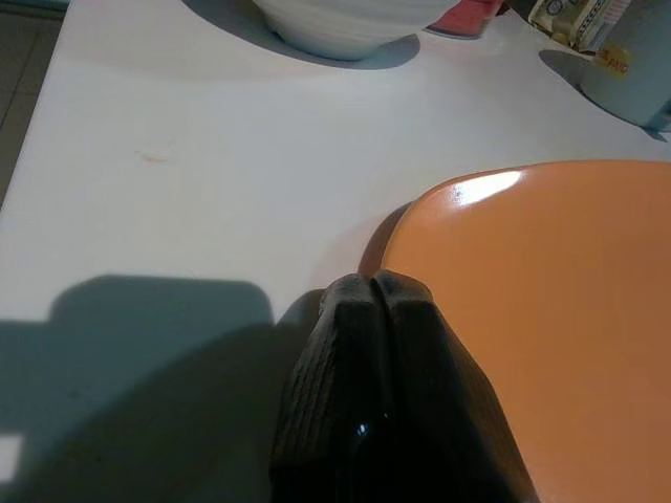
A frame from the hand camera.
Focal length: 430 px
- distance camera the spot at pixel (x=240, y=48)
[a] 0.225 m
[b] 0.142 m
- a
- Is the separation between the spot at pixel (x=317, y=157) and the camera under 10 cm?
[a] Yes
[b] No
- b
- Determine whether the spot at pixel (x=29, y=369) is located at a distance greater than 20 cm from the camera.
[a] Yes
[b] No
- b
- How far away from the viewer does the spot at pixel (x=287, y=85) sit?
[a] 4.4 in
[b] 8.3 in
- b
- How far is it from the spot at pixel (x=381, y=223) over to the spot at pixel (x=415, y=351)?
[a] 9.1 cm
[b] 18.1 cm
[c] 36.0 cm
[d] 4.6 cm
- a
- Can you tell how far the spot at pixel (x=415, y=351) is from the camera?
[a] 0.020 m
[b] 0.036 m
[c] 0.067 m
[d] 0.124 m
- c
